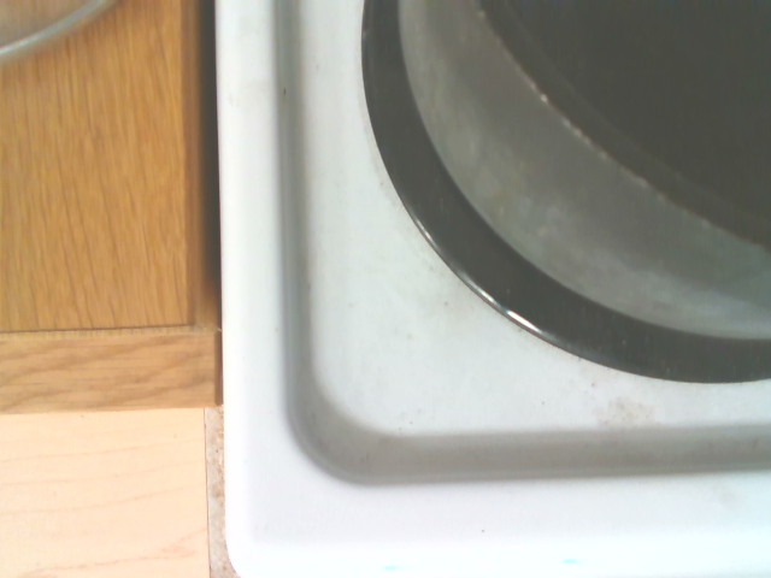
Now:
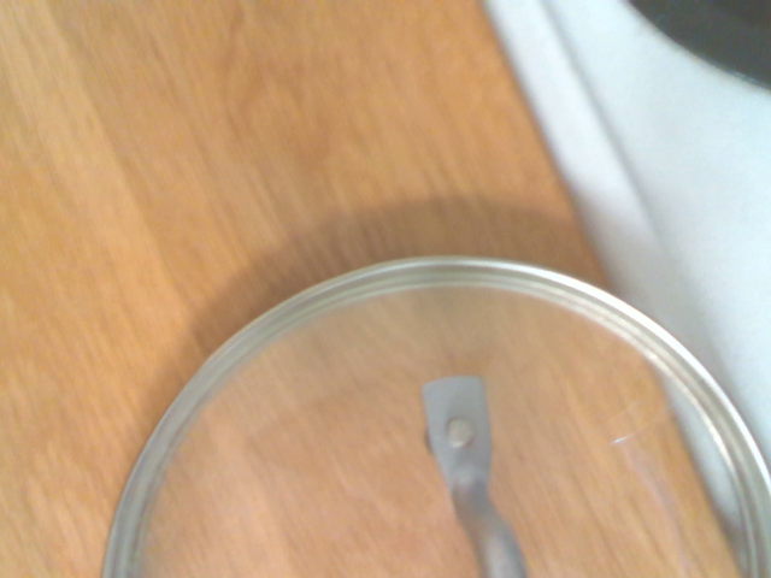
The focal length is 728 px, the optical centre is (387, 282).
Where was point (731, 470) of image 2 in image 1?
out of view
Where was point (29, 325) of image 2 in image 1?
out of view
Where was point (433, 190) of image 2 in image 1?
out of view
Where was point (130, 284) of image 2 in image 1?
out of view
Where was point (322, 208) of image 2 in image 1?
out of view
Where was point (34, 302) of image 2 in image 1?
out of view
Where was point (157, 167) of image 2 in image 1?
out of view
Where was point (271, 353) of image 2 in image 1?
out of view
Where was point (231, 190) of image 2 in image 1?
out of view
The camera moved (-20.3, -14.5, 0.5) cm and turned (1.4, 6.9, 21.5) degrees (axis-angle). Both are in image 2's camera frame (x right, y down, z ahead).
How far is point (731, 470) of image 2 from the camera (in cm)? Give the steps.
Match in image 1: out of view, so can't triangulate
Depth ~ 19.5 cm
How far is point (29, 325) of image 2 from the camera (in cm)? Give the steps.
Match in image 1: out of view, so can't triangulate
Depth ~ 18.6 cm
